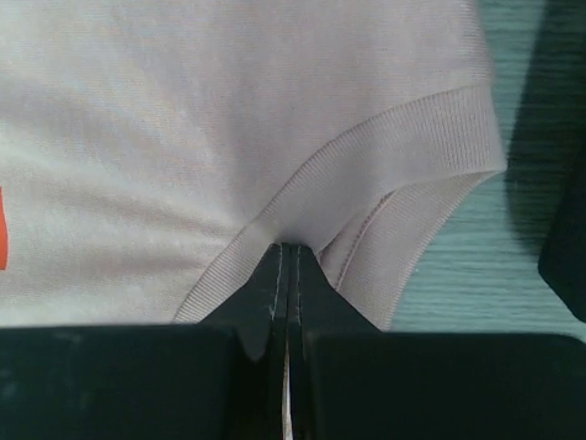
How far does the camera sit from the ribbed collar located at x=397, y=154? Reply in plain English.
The ribbed collar located at x=397, y=154 sits 13.8 centimeters from the camera.
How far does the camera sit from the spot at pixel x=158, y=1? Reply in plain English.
The spot at pixel x=158, y=1 sits 12.7 centimeters from the camera.
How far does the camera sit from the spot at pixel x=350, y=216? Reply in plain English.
The spot at pixel x=350, y=216 sits 14.5 centimeters from the camera.
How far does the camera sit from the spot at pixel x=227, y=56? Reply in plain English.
The spot at pixel x=227, y=56 sits 13.1 centimeters from the camera.
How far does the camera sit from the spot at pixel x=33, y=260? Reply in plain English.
The spot at pixel x=33, y=260 sits 15.6 centimeters from the camera.
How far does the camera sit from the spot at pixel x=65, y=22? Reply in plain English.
The spot at pixel x=65, y=22 sits 13.0 centimeters from the camera.
